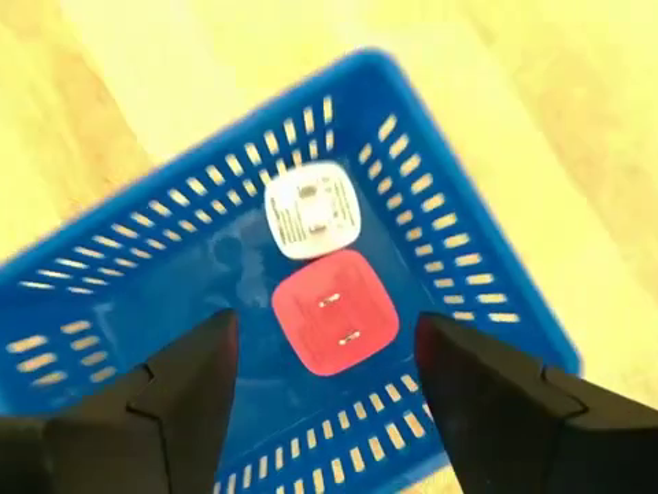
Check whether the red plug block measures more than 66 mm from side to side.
No.

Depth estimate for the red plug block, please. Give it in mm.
139

